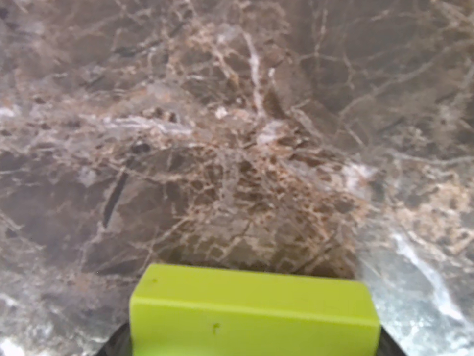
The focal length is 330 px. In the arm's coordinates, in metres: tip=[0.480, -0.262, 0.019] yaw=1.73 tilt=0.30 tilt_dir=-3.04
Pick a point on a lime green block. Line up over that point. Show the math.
Lime green block: pixel (250, 348)
Going straight down, the gripper lands at: (251, 341)
Offset right in the image ≈ -0.001 m
Offset up in the image ≈ 0.008 m, after correcting for the viewing angle (in raw pixels, the point is below the landing spot)
Image right, in the arm's axes = (cos(yaw), sin(yaw)) = (cos(1.73), sin(1.73)) = (-0.159, 0.987)
Image up, in the arm's axes = (-sin(yaw), cos(yaw)) = (-0.987, -0.159)
Move = offset right · image right + offset up · image up = -0.001 · (-0.159, 0.987) + 0.008 · (-0.987, -0.159) = (-0.008, -0.002) m
New position = tip + move = (0.480, -0.262) + (-0.008, -0.002) = (0.472, -0.264) m
Distance to move = √((-0.008)² + (-0.002)²) = 0.008 m
Already lined up (within 0.02 m)? 0.008 < 0.02, so yes
